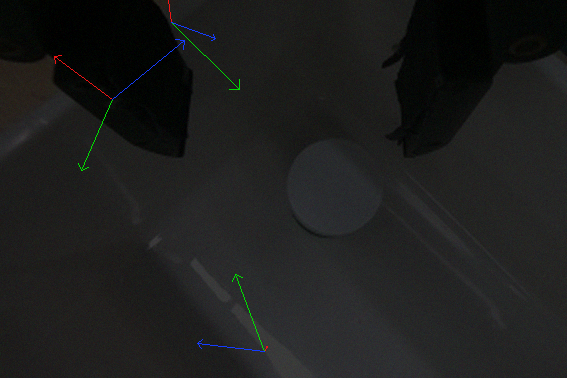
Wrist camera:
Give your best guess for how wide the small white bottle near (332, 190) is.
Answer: 37 millimeters
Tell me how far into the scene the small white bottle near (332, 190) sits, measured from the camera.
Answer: 173 millimeters
